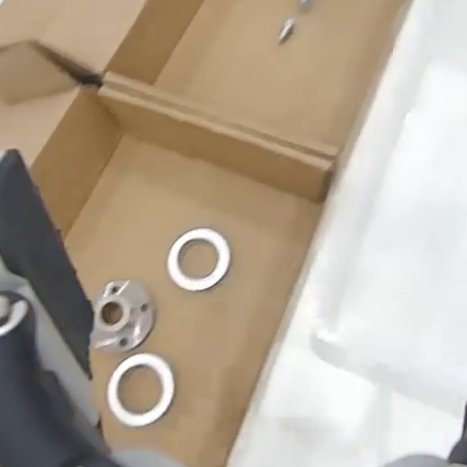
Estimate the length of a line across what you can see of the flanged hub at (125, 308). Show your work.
True span ≈ 5.6 cm
Edges: (119, 352), (129, 281)
Span in pixels = √((129 − 119)² + (352 − 281)²) = 72 px
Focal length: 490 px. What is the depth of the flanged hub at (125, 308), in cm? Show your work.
Depth = focal length × true span ÷ span in pixels = 490 × 5.6 ÷ 72 = 38.1 cm
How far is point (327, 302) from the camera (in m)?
0.391
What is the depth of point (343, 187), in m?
0.427
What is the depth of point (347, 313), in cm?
38.7
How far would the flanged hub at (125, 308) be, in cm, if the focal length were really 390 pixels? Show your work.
Depth = focal length × true span ÷ span in pixels = 390 × 5.6 ÷ 72 = 30.3 cm
